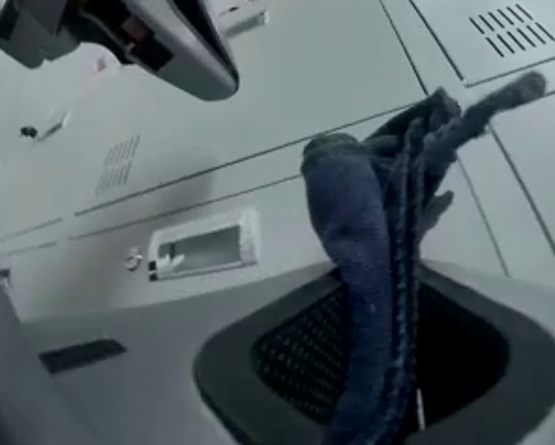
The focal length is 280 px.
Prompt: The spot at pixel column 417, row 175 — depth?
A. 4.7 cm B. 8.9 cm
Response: B.

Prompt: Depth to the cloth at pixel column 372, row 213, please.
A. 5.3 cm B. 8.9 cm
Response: B.

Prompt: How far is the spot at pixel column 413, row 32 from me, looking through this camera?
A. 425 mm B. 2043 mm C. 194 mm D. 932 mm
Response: C.

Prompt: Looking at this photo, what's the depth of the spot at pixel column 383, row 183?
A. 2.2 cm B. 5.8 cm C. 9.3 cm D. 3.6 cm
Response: C.

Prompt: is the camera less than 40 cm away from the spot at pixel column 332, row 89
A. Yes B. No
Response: A.

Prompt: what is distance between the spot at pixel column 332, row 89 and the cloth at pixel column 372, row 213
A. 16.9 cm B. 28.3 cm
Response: A.

